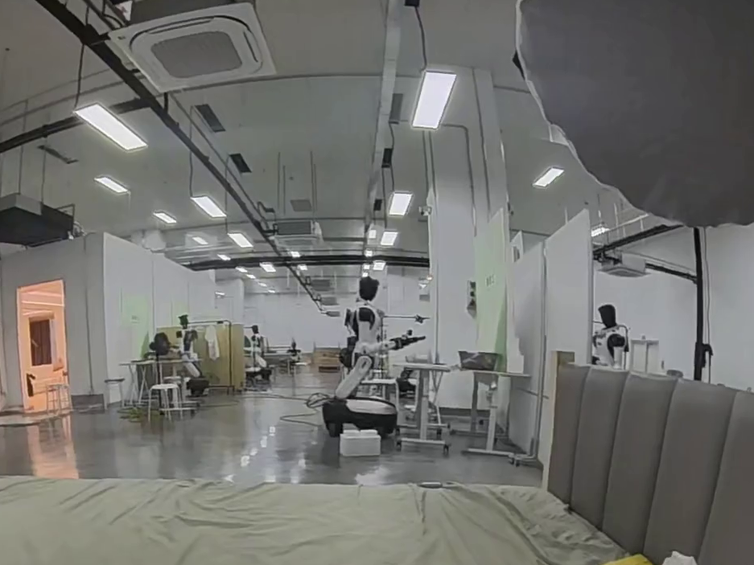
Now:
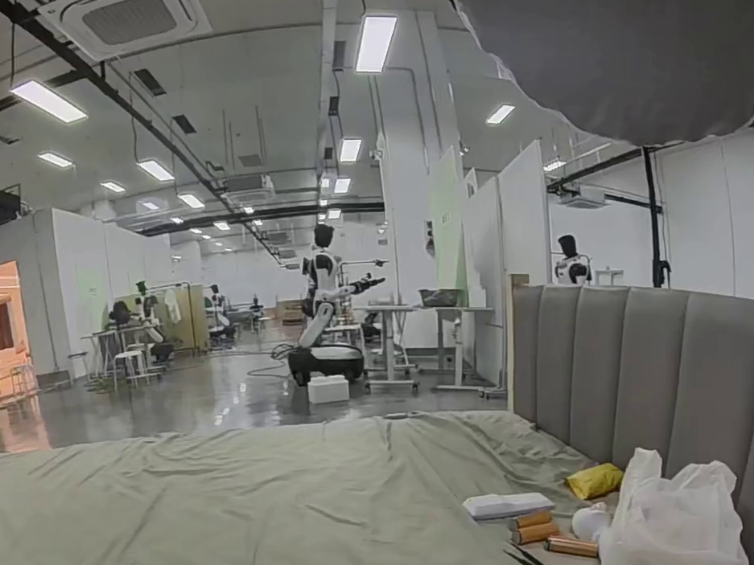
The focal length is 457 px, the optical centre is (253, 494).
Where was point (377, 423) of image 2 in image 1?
[412, 490]
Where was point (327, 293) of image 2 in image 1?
[367, 347]
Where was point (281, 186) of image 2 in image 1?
[329, 233]
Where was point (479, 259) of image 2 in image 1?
[519, 324]
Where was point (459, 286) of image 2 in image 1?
[498, 350]
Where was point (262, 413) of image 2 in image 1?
[291, 460]
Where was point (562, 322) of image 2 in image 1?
[606, 407]
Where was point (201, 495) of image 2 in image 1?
[233, 551]
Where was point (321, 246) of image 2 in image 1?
[365, 298]
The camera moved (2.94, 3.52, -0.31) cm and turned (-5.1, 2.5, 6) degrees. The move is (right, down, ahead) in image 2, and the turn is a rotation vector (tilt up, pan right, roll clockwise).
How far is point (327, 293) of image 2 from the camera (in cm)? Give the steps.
In image 1: (367, 347)
Lens distortion: too large to triangulate
Depth by eye ≈ 393.5 cm
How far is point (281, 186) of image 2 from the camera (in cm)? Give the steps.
In image 1: (329, 233)
Lens distortion: too large to triangulate
Depth by eye ≈ 643.6 cm
